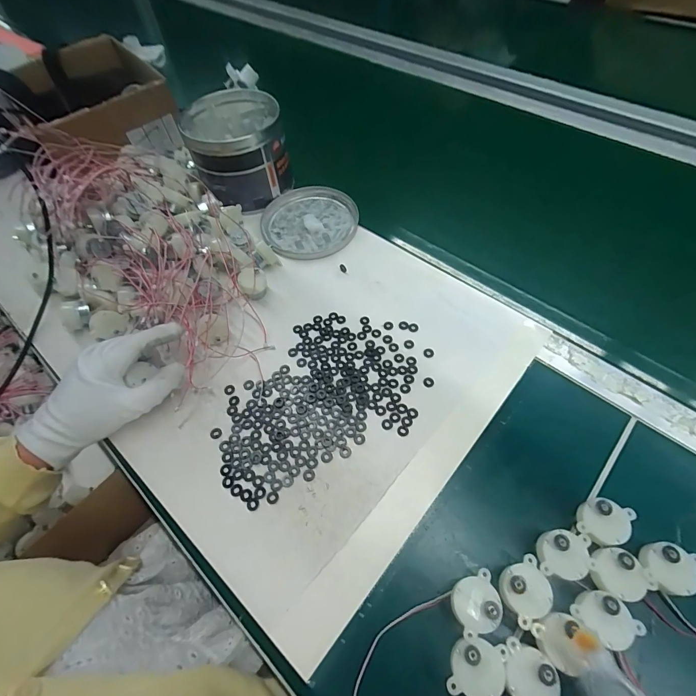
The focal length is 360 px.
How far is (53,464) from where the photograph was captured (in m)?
0.317

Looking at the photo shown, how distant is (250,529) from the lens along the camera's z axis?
29.5cm

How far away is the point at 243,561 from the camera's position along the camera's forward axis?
0.925ft

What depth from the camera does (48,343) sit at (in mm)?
405

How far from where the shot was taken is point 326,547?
285mm

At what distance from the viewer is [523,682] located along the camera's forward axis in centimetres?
21.9

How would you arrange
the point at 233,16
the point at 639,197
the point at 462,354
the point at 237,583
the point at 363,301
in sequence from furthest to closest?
the point at 233,16 > the point at 639,197 > the point at 363,301 > the point at 462,354 > the point at 237,583

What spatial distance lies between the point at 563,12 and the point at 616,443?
112.2cm

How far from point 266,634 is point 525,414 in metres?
0.284

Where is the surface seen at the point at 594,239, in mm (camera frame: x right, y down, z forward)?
(523, -229, 765)

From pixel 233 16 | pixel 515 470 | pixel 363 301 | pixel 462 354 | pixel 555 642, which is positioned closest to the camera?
pixel 555 642

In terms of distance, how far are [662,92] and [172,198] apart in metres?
1.092

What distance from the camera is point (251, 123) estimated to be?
52.2 centimetres

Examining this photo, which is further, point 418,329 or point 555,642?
point 418,329

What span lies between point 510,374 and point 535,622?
20.4 cm

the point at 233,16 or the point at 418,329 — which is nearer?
the point at 418,329

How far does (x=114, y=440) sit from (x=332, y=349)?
229 mm

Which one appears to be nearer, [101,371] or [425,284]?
[101,371]

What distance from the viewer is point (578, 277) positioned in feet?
2.700

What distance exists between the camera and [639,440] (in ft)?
1.046

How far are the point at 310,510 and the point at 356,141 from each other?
3.985ft

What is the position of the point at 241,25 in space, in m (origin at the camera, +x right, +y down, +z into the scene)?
(-0.256, -0.771, 0.875)

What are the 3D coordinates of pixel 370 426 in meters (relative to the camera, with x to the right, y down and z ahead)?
(0.021, 0.076, 0.338)
